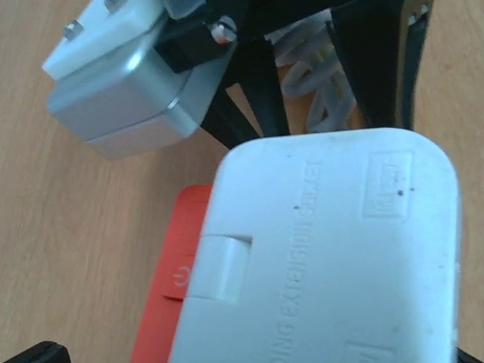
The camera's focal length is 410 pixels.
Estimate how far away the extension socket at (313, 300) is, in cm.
8.0
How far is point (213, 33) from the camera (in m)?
0.093
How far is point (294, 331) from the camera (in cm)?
7.6
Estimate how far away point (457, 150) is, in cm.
18.4
